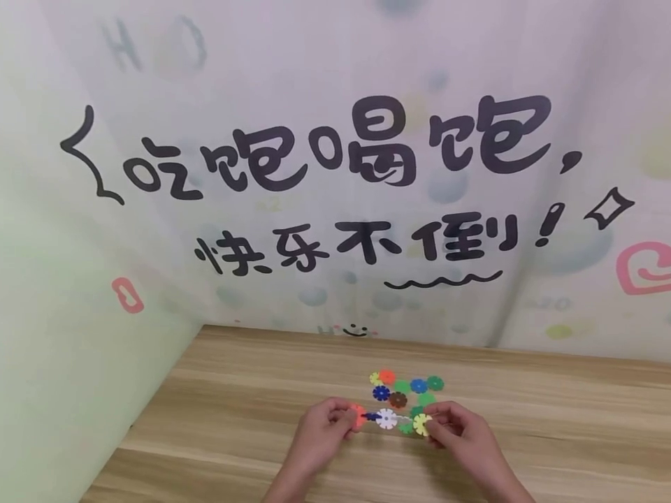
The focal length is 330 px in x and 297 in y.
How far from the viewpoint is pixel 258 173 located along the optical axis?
0.497 meters

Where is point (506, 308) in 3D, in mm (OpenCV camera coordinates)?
(330, 121, 637)

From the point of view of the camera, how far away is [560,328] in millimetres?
649

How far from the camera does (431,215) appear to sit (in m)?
0.506

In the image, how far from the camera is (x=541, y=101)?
0.385 meters

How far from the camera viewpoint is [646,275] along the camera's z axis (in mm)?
540

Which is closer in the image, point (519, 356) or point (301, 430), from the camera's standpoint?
point (301, 430)

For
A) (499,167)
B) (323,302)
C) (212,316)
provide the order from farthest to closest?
(212,316), (323,302), (499,167)

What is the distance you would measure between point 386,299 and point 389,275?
0.228ft

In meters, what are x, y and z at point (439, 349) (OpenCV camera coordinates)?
(0.225, 0.236, 0.720)

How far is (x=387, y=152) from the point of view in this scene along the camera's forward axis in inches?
18.04

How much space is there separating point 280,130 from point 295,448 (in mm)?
472

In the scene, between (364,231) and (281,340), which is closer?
(364,231)

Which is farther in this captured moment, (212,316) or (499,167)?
(212,316)

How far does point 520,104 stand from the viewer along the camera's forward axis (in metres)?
0.388

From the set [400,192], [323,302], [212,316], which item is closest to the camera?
[400,192]

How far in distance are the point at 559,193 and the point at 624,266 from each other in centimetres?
21.7

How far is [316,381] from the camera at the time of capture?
0.658 metres

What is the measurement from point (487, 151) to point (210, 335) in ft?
2.330

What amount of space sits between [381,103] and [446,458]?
1.941ft

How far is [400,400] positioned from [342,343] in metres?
0.182

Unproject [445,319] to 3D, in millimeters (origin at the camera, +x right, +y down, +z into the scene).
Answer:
(222, 150, 666)

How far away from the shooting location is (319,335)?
770mm
